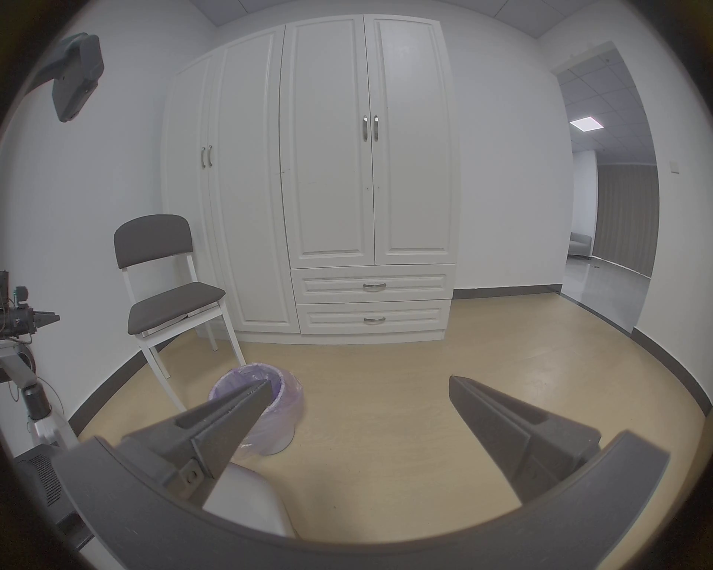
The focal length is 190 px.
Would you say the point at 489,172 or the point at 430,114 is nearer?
the point at 430,114

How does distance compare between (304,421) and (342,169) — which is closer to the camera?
(304,421)

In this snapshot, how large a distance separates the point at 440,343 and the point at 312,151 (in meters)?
1.152

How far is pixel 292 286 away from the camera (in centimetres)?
91.6

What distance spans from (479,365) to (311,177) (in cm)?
116.1

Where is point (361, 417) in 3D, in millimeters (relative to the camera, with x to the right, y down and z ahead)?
(18, 478, 613)

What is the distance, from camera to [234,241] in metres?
0.839

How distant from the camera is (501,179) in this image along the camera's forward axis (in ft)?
3.868

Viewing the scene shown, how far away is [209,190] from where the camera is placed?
74.8 centimetres

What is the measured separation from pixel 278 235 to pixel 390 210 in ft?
1.678

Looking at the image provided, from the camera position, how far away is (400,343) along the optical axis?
102.7 centimetres

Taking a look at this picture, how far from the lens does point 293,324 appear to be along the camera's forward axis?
3.249ft

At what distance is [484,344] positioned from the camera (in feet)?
3.095

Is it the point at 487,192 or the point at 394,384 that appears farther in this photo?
the point at 487,192

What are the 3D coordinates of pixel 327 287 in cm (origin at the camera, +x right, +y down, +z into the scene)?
(-13.8, 1.2, 91.5)

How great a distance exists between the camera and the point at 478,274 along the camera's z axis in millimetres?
1456

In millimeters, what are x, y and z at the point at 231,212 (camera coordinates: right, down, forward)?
(-600, -347, 791)

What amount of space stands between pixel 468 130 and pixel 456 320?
55.56 inches

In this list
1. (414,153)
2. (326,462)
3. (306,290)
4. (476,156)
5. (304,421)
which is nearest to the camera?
(326,462)

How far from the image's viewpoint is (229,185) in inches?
29.34

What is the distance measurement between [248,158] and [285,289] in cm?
65.0

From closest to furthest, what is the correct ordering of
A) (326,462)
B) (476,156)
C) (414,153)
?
1. (326,462)
2. (414,153)
3. (476,156)

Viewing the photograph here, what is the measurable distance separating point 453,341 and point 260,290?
3.600 feet
